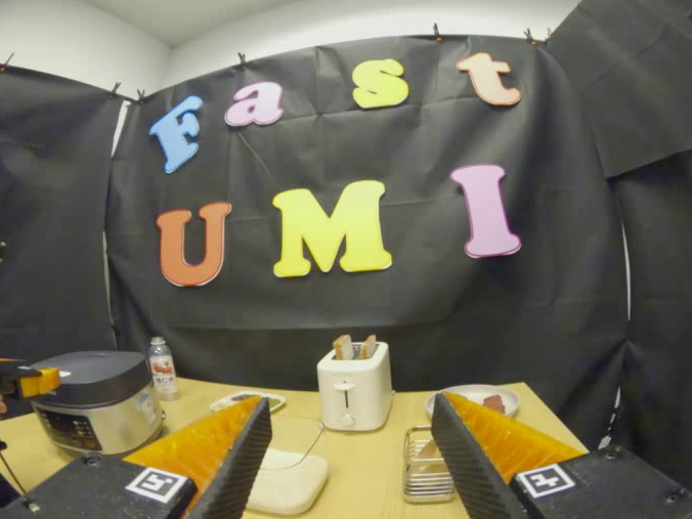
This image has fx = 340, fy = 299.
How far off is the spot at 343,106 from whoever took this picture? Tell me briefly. Somewhere near 103.5 cm.
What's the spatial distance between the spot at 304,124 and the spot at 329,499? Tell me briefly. ~115.3 cm
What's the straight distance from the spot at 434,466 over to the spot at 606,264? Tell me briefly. Close to 88.3 cm.
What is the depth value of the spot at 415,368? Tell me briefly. Estimated at 87.4 cm.
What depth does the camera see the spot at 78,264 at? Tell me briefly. About 93.4 cm from the camera.
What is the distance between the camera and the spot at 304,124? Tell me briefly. It's 105.0 cm away.
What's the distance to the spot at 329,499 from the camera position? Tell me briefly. Approximately 33.3 cm.
